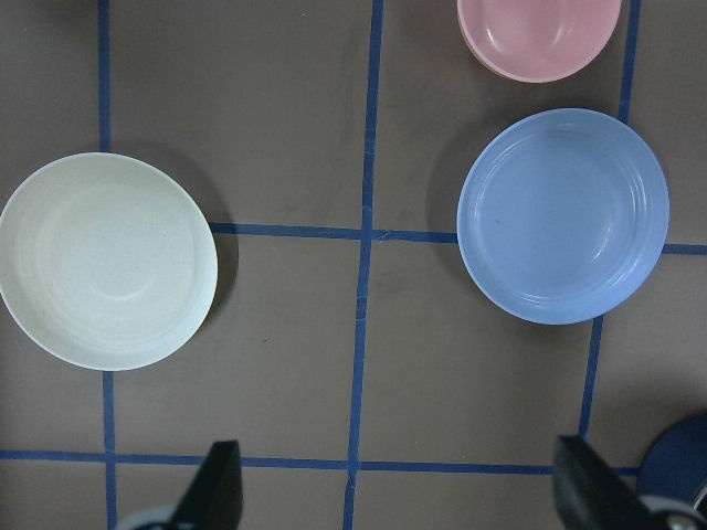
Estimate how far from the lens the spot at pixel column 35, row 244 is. Approximately 47.6 centimetres.
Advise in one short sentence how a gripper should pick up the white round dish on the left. Pinch its rim gently from above with one finger inside and one outside, then lift it slowly.
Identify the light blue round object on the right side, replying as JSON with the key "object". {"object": "plate"}
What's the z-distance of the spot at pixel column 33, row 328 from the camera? Approximately 47.5 centimetres.
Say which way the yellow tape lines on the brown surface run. The tape is blue, not yellow; it forms a grid.
